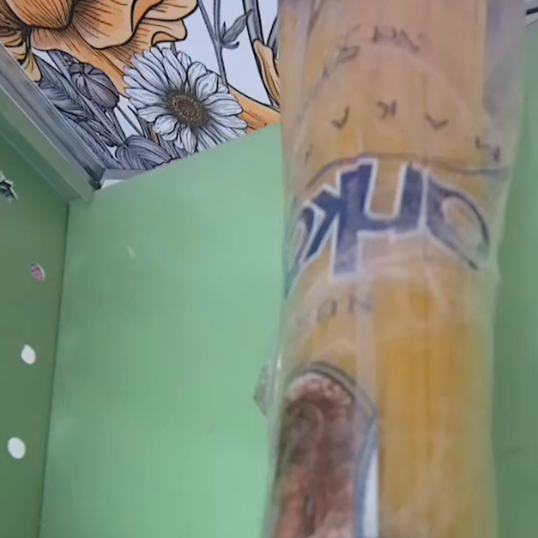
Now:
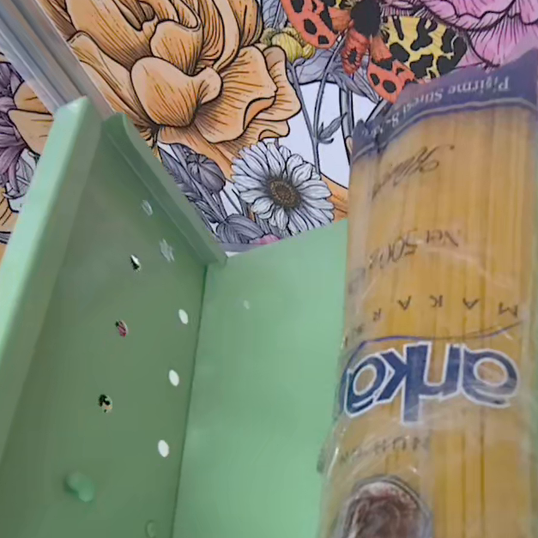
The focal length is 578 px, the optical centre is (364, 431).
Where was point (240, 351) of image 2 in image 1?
[115, 314]
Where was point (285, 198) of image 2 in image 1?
[190, 115]
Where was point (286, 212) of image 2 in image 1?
[193, 132]
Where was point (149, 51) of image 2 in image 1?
out of view
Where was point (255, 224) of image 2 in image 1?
[159, 147]
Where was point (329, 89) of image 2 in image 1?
out of view
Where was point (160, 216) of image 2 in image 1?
out of view
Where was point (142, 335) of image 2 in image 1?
out of view
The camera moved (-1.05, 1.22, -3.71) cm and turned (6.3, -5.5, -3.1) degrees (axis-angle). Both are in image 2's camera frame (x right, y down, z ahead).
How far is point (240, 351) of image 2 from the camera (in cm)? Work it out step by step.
Same point in image 1: (115, 314)
Lens distortion: small, but non-square pixels can throw off triangulation
Estimated depth: about 23.6 cm
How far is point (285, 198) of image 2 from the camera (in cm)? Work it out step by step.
Same point in image 1: (190, 115)
Lens distortion: small, but non-square pixels can throw off triangulation
Estimated depth: about 66.2 cm
